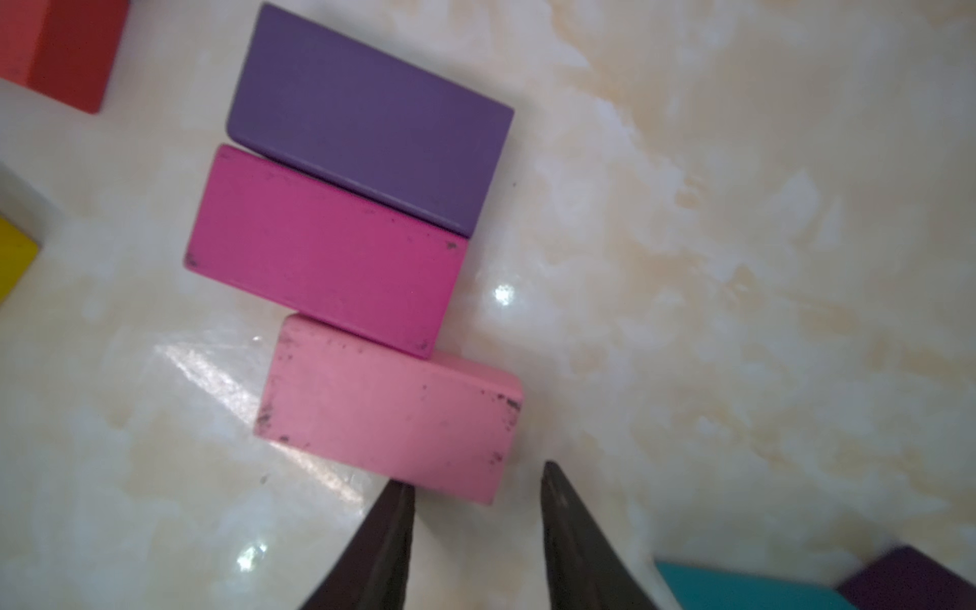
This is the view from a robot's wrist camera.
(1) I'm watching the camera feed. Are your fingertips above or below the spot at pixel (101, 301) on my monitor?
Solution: Below.
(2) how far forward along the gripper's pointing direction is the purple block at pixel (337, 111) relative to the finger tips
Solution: Approximately 0.9 inches.
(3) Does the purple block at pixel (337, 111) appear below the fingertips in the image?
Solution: No.
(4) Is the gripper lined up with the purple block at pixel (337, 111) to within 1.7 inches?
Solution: No.
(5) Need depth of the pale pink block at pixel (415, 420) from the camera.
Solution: Approximately 3.1 inches.
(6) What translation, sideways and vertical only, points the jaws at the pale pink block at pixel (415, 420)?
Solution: Left by 0.6 inches; up by 1.1 inches.
